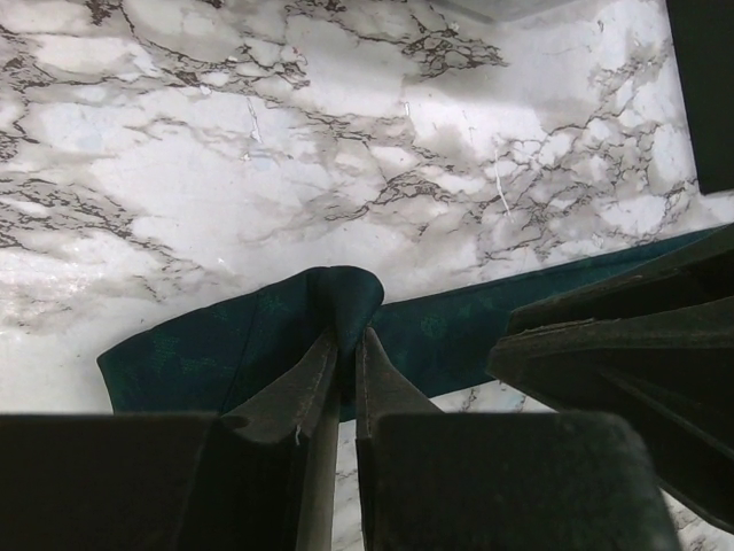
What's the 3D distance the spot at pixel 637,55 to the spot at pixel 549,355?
0.284 m
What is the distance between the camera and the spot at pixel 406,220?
0.203 m
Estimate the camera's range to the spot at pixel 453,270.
0.214 m
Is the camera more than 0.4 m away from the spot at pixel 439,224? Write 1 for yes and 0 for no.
0
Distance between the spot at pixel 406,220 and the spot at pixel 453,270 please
0.034 m
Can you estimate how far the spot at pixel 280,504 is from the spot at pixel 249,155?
0.138 m
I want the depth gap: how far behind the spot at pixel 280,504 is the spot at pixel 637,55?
0.252 m
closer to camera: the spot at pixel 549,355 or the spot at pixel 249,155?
the spot at pixel 549,355
